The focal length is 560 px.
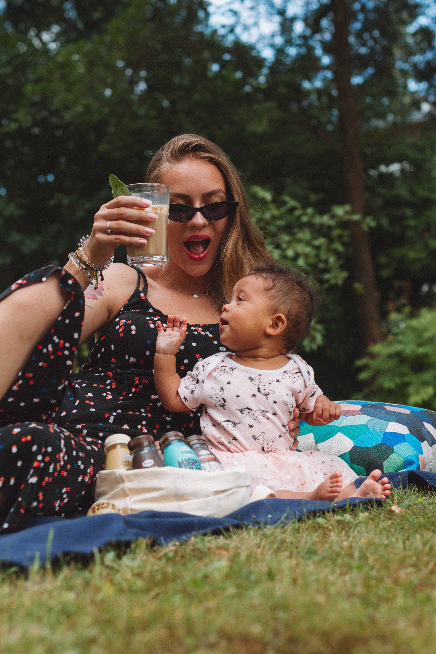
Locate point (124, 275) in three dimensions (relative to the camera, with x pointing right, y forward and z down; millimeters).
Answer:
(-482, 2891, -266)

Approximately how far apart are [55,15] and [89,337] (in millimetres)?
8387

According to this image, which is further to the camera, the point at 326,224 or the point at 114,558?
the point at 326,224

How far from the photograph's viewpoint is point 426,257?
24.7 ft

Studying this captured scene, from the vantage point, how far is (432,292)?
8.07 meters

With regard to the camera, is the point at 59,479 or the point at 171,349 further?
the point at 171,349

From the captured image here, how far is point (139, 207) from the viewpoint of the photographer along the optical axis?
2178mm

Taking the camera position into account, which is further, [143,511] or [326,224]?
[326,224]

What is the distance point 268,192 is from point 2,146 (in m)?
4.94

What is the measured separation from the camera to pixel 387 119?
26.0 feet

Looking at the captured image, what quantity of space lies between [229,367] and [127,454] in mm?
647

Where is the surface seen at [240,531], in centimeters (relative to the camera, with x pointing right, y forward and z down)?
(7, 176, 64)

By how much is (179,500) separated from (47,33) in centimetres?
969

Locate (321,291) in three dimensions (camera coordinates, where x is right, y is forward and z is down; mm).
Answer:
(617, 3338, -212)

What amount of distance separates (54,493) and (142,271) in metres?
1.44

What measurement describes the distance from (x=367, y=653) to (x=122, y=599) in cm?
51

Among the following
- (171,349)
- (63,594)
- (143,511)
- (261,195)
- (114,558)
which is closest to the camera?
(63,594)

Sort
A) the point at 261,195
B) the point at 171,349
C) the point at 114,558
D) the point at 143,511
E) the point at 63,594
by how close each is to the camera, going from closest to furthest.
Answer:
the point at 63,594 → the point at 114,558 → the point at 143,511 → the point at 171,349 → the point at 261,195

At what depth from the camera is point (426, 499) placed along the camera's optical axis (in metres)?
2.28

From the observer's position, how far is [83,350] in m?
6.57

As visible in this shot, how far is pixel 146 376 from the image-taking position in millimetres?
2607

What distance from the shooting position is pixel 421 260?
7.49m

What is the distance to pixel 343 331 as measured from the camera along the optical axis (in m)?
8.12
